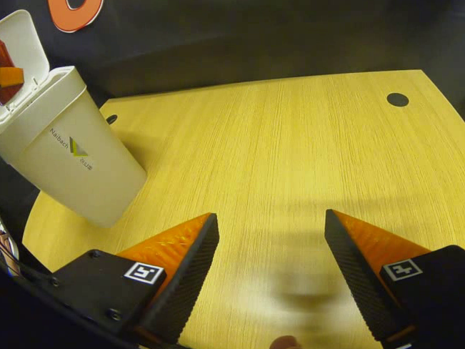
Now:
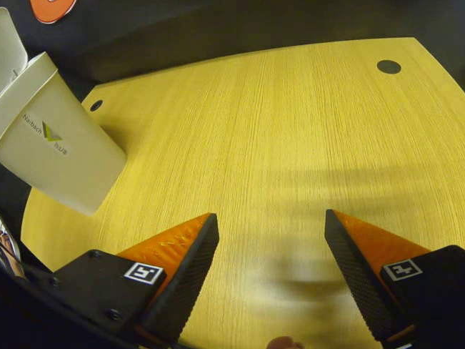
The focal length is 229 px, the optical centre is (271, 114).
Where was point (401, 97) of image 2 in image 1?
[407, 128]
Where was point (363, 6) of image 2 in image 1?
[376, 40]
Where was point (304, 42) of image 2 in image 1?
[319, 72]
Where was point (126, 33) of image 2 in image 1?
[148, 51]
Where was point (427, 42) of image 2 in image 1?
[433, 75]
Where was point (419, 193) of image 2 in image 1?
[423, 214]
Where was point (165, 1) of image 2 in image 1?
[190, 23]
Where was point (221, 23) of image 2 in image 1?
[243, 49]
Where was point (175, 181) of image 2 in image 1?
[198, 200]
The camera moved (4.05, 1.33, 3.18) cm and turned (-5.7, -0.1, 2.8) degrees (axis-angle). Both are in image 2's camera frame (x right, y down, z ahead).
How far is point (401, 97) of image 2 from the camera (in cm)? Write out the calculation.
Same point in image 1: (407, 128)
Lens distortion: too large to triangulate
Estimated depth ≈ 38.6 cm
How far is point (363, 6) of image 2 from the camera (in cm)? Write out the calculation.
Same point in image 1: (376, 40)
Lens distortion: too large to triangulate
Estimated depth ≈ 45.8 cm
